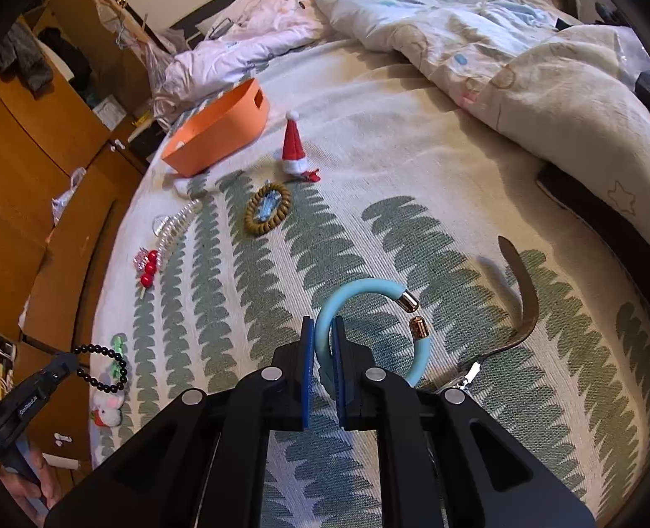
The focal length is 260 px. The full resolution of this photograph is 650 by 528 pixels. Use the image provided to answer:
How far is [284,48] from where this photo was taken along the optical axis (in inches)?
23.51

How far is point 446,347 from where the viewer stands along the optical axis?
0.140 m

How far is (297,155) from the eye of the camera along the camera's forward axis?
0.836 ft

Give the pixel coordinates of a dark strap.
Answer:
(530, 302)

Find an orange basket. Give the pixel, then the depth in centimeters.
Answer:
(217, 130), 31.7 centimeters

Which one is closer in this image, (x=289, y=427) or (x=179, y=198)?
(x=289, y=427)

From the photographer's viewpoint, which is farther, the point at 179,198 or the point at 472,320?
the point at 179,198

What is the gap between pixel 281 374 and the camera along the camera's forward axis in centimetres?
7.6

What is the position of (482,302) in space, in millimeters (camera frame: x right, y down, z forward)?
(102, 25, 144)

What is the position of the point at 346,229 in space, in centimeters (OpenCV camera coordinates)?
(1.7, -2.7, 20.0)

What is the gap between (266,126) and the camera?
0.358 meters

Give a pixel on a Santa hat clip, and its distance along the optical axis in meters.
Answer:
(294,144), 0.251 meters

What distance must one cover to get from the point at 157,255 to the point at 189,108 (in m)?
0.704

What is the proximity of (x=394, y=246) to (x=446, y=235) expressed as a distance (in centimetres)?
4.0

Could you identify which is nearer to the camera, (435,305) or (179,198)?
(435,305)

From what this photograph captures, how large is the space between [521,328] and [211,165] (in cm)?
45.8

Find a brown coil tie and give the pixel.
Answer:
[267, 209]

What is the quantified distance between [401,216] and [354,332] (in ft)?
0.309

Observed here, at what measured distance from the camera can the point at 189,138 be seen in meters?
0.429

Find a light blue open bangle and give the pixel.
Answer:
[359,286]

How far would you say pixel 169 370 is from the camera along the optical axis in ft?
0.721

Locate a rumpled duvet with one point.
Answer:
(534,75)

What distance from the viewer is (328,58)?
485 mm
